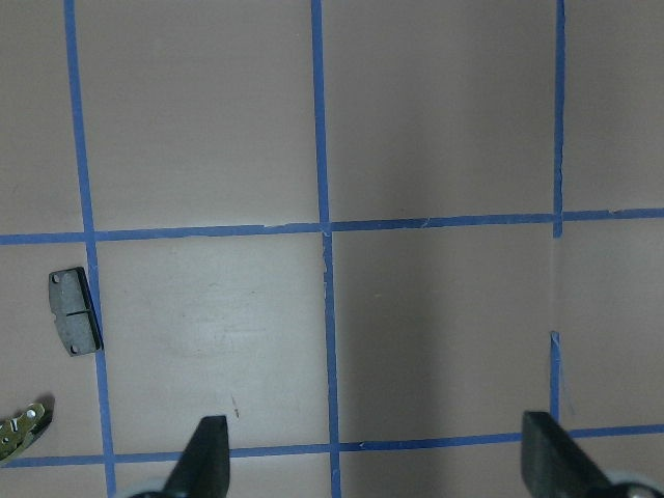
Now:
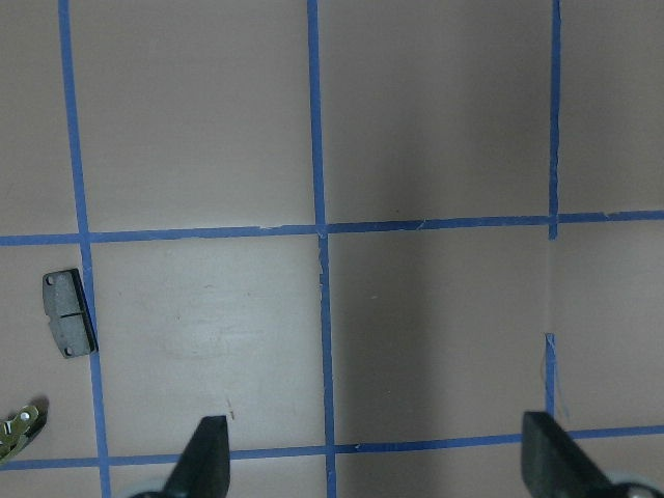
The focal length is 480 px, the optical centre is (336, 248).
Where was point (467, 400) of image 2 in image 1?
[471, 399]
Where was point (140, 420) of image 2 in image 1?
[145, 418]
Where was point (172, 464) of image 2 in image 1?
[174, 463]
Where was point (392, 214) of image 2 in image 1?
[396, 212]
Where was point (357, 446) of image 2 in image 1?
[361, 444]
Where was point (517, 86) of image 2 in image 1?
[521, 84]
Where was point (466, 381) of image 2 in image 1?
[470, 379]
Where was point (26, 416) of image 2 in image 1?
[32, 413]
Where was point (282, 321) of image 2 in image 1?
[286, 319]
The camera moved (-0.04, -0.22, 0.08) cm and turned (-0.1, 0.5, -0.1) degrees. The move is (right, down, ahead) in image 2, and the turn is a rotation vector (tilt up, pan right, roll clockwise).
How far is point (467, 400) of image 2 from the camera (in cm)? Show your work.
Match in image 1: (471, 399)
Lens distortion: small
Without the rotation = (471, 399) rotated by (0.1, -0.5, 0.1) degrees = (466, 398)
Shift in y = 398 - 400 = -2 px, too small to triangulate
Depth ≈ 51.8 cm
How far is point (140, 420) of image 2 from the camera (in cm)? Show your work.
Match in image 1: (145, 418)
Lens distortion: small
Without the rotation = (145, 418) rotated by (0.1, -0.5, 0.1) degrees = (140, 417)
Shift in y = 417 - 420 = -3 px, too small to triangulate
Depth ≈ 50.5 cm
